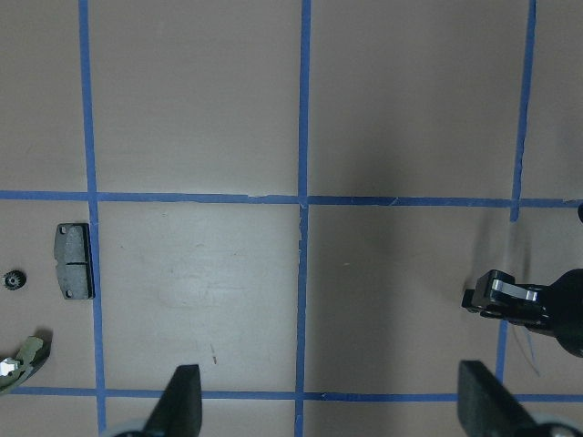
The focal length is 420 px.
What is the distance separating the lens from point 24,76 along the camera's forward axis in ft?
1.52

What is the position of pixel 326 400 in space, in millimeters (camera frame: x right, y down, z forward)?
(40, 219, 513)

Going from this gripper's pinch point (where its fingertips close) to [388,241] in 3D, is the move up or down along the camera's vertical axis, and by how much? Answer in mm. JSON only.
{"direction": "up", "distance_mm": 33}

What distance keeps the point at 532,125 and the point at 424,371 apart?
31.1 centimetres

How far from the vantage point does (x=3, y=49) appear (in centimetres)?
45.8

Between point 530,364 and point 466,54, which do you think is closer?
point 466,54

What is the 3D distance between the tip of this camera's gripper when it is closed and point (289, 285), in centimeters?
33.5

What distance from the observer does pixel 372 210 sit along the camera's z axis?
0.48 meters

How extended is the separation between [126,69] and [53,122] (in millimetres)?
101

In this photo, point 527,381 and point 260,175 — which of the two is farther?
point 527,381

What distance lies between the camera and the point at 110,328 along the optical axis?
501mm

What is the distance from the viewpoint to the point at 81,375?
509 millimetres

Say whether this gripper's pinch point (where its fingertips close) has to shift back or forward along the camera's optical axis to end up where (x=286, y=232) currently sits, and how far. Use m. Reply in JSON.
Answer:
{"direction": "forward", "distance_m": 0.326}

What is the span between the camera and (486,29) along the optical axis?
457 mm

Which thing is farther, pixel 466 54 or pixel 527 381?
pixel 527 381

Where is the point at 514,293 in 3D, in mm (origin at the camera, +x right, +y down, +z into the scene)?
(195, 65, 374)

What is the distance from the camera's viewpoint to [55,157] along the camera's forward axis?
1.555 ft

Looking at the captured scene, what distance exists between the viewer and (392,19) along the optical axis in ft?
1.49

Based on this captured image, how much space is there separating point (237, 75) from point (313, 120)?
9.7 cm

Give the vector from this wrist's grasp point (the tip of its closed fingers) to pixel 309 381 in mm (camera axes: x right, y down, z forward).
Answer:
(6, 137, 350)

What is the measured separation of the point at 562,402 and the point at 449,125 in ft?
1.21

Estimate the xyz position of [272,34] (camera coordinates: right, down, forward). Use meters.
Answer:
(-0.023, -0.202, 0.457)

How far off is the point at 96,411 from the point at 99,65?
0.41 meters

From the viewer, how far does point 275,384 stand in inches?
20.12

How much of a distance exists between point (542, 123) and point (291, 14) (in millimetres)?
303
